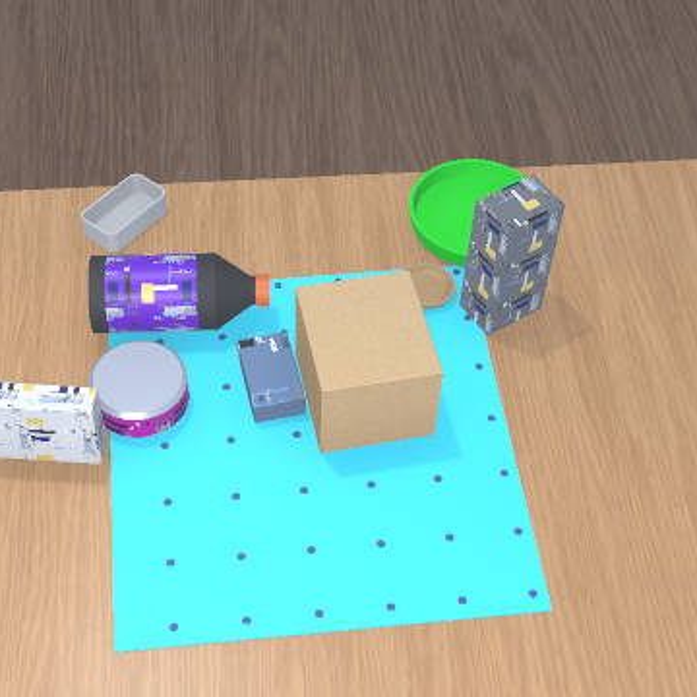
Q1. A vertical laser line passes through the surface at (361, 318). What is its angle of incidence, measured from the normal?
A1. 0°.

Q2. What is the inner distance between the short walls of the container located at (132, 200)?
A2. 3 inches.

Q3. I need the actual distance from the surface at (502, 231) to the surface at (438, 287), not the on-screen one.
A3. 6 inches.

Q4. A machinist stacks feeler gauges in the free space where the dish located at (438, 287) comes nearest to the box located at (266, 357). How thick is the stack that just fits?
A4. 5 inches.

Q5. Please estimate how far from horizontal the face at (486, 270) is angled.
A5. 90°.

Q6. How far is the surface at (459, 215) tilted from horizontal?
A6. 0°.

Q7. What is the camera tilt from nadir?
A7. 38°.

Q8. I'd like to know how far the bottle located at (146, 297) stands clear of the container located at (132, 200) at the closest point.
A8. 2 inches.

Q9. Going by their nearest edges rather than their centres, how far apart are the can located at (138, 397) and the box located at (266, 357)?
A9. 2 inches.

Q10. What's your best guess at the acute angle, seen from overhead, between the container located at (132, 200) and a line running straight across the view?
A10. 52°.

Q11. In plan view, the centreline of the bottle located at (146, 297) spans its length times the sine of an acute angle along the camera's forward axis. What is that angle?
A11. 3°.

